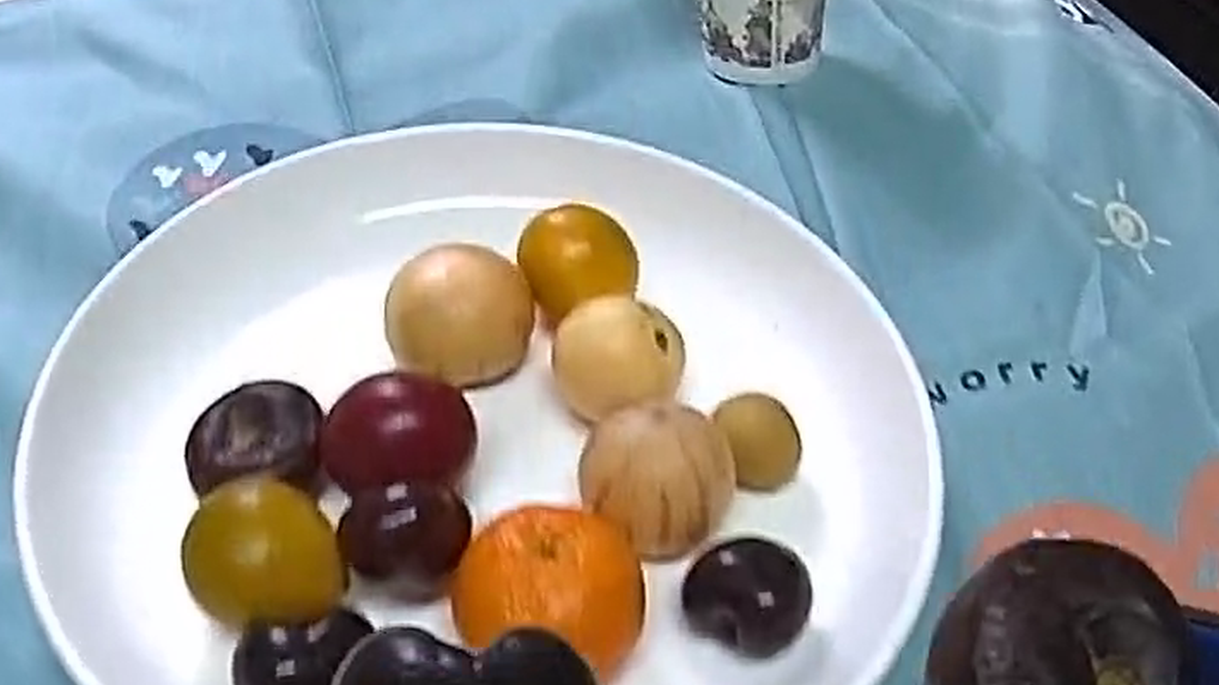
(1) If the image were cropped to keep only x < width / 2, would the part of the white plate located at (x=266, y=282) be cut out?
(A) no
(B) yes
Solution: (A)
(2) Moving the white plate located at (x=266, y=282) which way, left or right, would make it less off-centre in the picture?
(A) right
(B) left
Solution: (A)
